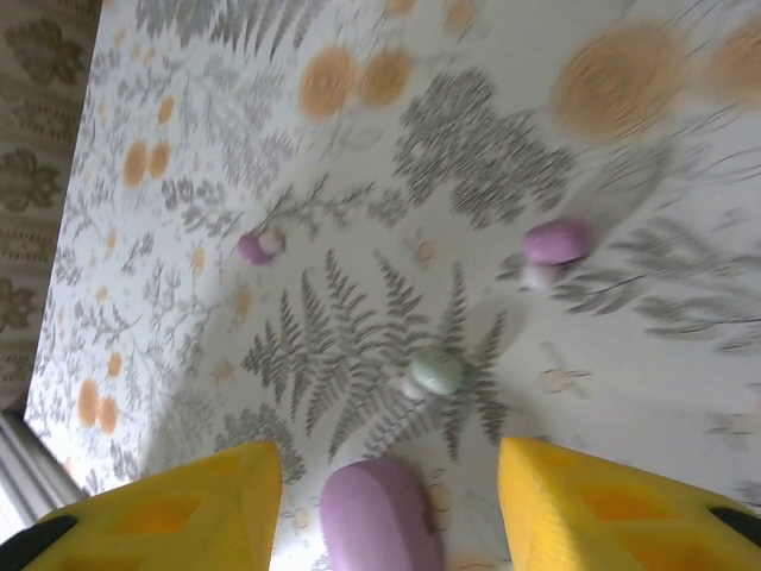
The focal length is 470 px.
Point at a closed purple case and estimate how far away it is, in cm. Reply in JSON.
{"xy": [375, 518], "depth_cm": 16.8}
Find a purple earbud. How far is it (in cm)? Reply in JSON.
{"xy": [557, 240], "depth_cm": 15.2}
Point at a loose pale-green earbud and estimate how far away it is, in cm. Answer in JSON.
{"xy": [438, 371], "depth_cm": 17.5}
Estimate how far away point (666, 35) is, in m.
0.150
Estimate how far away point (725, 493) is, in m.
0.130
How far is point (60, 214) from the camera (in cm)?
53.8
